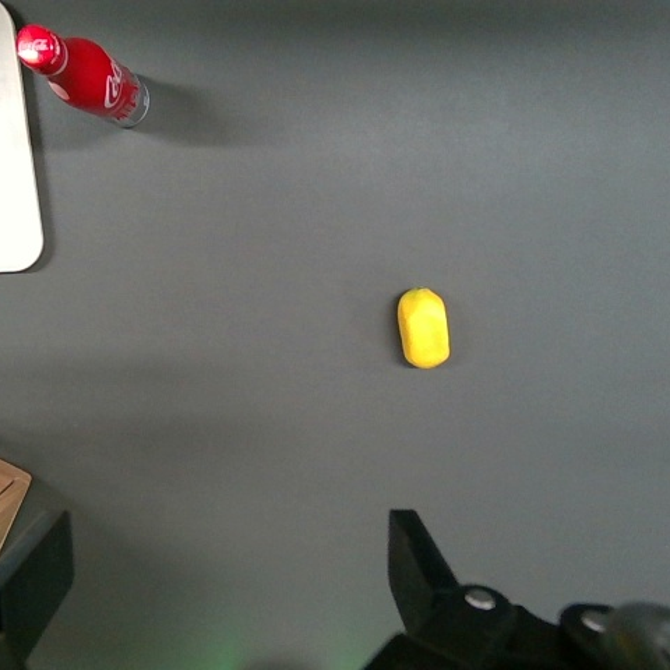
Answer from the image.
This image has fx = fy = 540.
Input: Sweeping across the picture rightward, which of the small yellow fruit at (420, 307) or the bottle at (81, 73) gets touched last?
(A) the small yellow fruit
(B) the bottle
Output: (A)
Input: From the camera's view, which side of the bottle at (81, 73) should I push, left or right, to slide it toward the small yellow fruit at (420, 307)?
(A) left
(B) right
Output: (A)
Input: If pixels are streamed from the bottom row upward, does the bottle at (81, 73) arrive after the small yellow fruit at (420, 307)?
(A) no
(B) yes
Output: (B)
